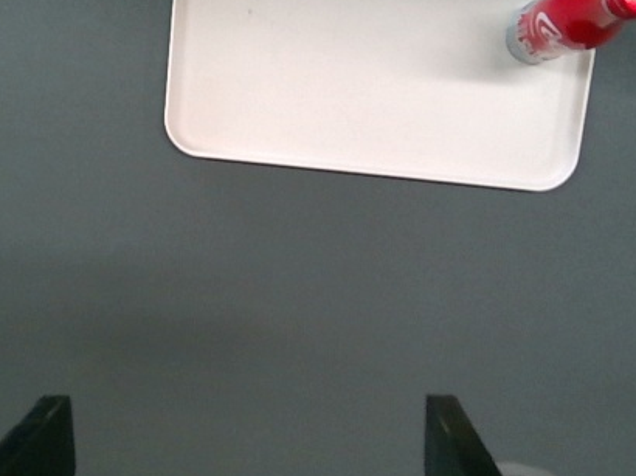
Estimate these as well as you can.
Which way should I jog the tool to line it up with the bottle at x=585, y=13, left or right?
Right

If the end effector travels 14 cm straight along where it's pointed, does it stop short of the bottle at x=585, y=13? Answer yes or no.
Yes

